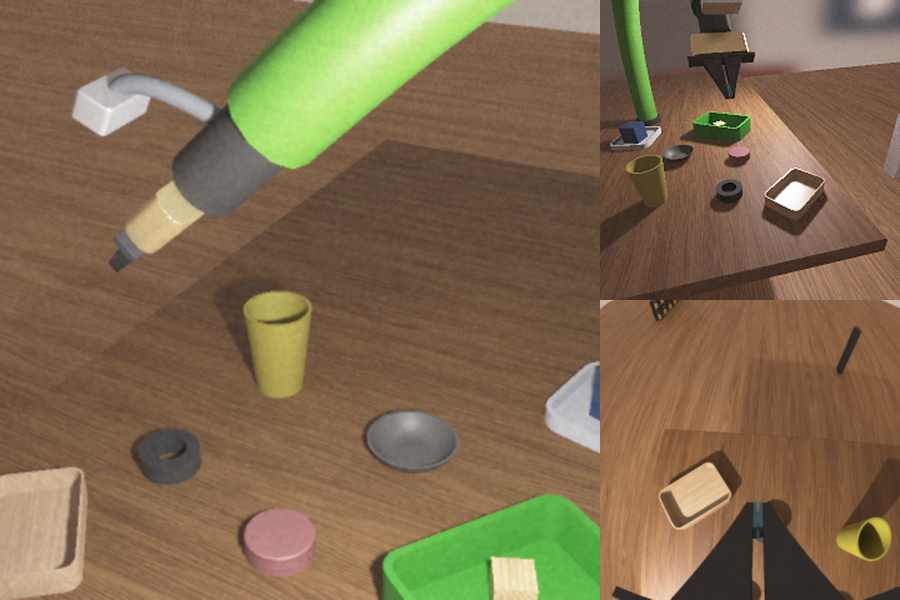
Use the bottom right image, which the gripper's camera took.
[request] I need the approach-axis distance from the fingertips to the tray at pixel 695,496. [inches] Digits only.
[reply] 7
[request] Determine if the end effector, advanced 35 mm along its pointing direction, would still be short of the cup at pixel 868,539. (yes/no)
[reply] Yes
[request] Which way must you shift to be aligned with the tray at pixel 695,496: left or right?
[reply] left
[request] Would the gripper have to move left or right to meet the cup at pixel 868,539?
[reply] right
